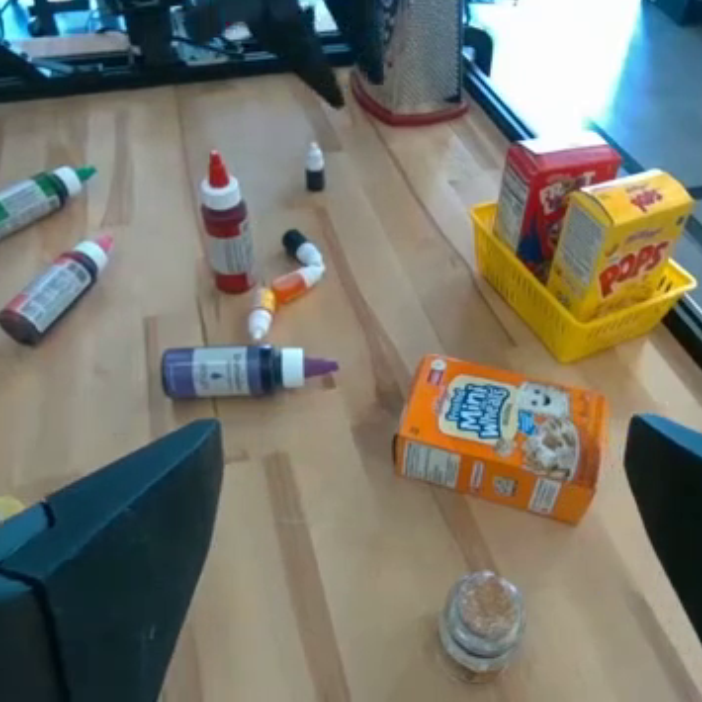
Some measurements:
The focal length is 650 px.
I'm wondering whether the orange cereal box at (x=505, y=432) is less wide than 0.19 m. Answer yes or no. Yes
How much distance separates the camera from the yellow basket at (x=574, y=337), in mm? 460 mm
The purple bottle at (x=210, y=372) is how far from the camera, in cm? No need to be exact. 43 cm
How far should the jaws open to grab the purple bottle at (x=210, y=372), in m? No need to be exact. 0.03 m
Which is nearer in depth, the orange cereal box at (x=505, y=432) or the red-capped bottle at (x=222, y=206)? The orange cereal box
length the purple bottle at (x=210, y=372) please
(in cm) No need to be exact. 12 cm
